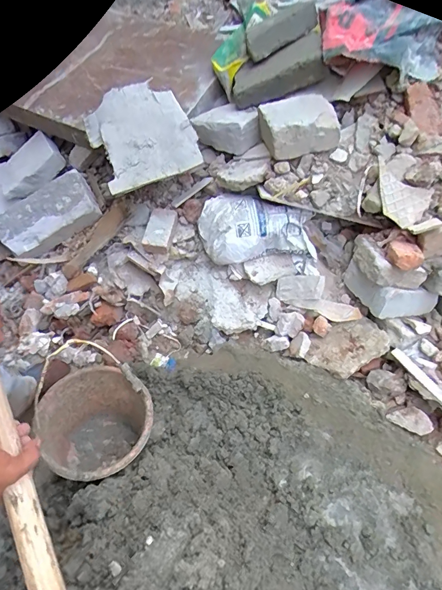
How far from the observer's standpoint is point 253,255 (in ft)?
3.749

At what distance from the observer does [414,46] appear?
1052mm

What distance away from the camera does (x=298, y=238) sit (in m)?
1.135

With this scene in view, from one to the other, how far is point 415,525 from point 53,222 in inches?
51.43

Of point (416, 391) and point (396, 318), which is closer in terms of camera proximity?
point (416, 391)

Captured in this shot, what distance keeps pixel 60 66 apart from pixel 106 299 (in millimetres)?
860

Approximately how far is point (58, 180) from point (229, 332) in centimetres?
77.5

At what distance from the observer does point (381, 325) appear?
3.569ft

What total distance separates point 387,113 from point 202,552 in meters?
1.103

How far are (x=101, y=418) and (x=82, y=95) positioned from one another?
1.059 metres

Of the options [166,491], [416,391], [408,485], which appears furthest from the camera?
[416,391]

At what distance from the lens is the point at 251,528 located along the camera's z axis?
787mm

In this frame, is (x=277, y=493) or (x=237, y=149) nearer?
(x=277, y=493)

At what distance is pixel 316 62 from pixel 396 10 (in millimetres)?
321

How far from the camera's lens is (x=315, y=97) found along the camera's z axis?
40.73 inches

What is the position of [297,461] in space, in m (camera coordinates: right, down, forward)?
(0.199, 0.435, 0.967)

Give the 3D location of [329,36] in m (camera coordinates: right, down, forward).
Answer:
(0.307, -0.729, 1.047)

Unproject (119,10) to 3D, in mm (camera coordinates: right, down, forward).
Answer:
(-395, -1102, 1439)

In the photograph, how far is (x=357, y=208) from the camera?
3.438 feet

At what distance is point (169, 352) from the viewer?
116.3cm

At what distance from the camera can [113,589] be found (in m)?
0.586

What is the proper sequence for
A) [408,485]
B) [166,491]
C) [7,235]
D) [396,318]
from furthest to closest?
1. [7,235]
2. [396,318]
3. [408,485]
4. [166,491]

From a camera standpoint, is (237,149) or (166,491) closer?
(166,491)
